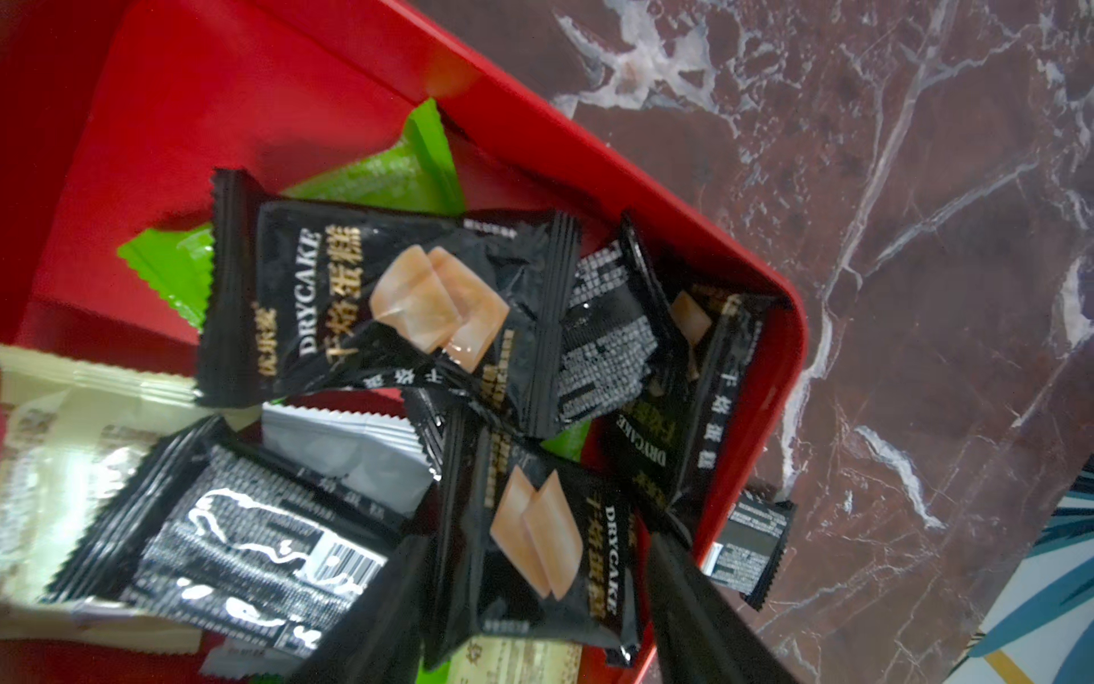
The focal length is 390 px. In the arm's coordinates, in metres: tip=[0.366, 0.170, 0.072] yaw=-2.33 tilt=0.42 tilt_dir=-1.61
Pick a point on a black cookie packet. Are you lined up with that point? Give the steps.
Black cookie packet: pixel (533, 550)
Going straight down, the gripper lands at: (537, 550)
Offset right in the image ≈ -0.001 m
Offset up in the image ≈ -0.001 m
Image right, in the arm's axes = (cos(yaw), sin(yaw)) = (cos(-2.33), sin(-2.33)) = (-0.688, -0.725)
Image up, in the arm's axes = (-sin(yaw), cos(yaw)) = (0.725, -0.688)
Move = offset right × image right + offset up × image up = -0.001 × (-0.688, -0.725) + (-0.001) × (0.725, -0.688) = (0.000, 0.001) m
Target = tip + move = (0.366, 0.170) + (0.000, 0.001) = (0.366, 0.171) m
Length of the move = √(0.000² + 0.001²) = 0.001 m
Lined up (within 0.02 m)? 0.001 < 0.02, so yes
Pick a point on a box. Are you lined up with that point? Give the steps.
Box: pixel (237, 89)
Going straight down, the gripper lands at: (537, 550)
Offset right in the image ≈ -0.069 m
Offset up in the image ≈ 0.109 m
Image right, in the arm's axes = (cos(yaw), sin(yaw)) = (cos(-2.33), sin(-2.33)) = (-0.688, -0.725)
Image up, in the arm's axes = (-sin(yaw), cos(yaw)) = (0.725, -0.688)
Move = offset right × image right + offset up × image up = -0.069 × (-0.688, -0.725) + 0.109 × (0.725, -0.688) = (0.126, -0.025) m
Target = tip + move = (0.366, 0.170) + (0.126, -0.025) = (0.492, 0.145) m
Length of the move = √(0.126² + (-0.025)²) = 0.128 m
Lined up (within 0.02 m)? 0.128 ≥ 0.02, so no
